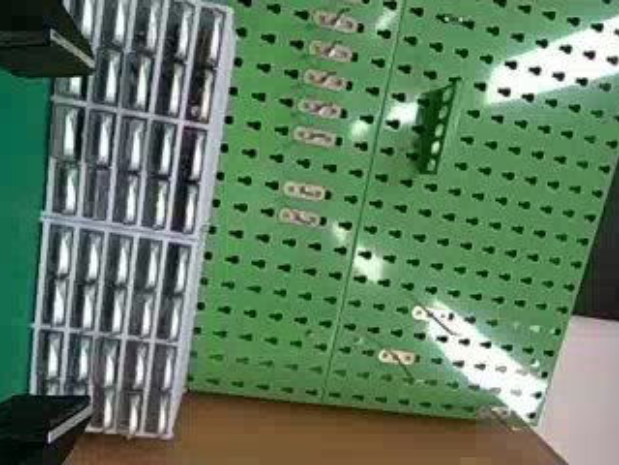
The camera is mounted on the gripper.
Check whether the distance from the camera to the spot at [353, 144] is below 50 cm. No
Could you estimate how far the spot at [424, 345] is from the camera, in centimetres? 85.4 cm
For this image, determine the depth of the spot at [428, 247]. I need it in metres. 0.814 m
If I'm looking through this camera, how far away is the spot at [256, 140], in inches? 29.1 in
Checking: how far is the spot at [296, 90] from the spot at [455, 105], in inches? 10.7 in
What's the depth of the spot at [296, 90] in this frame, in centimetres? 73.3 cm
